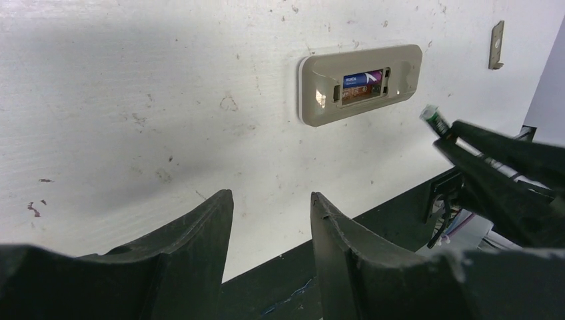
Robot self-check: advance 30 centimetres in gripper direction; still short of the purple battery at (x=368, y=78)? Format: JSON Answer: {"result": false}
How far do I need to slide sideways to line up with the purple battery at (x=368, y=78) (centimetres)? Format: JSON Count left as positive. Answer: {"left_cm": -7.0}
